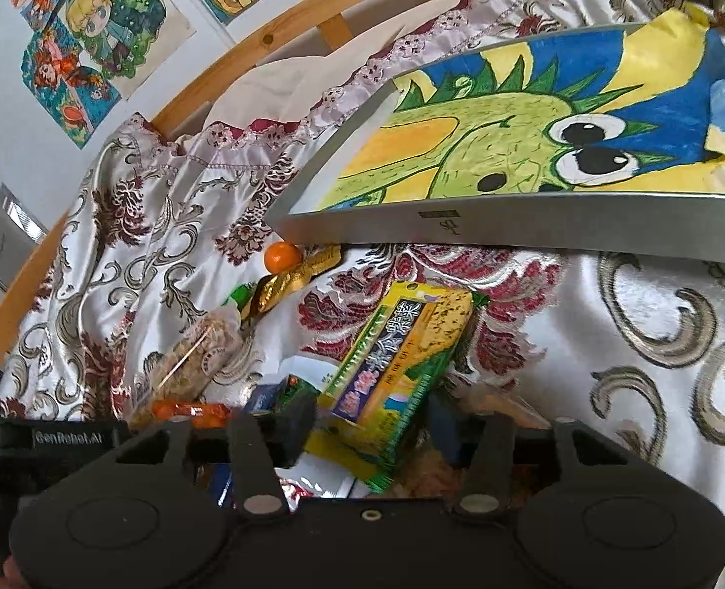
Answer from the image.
depth at the grey tray located at <516, 221>	16 cm.
viewer distance to the surface at <642, 268>	13 cm.
true distance the yellow-green snack bar located at <398, 364> to the grey tray located at <516, 221>	9 cm.
estimated depth of the yellow-green snack bar located at <398, 364>	17 cm.
3D distance between the surface at <476, 309> and the surface at <95, 93>	99 cm.
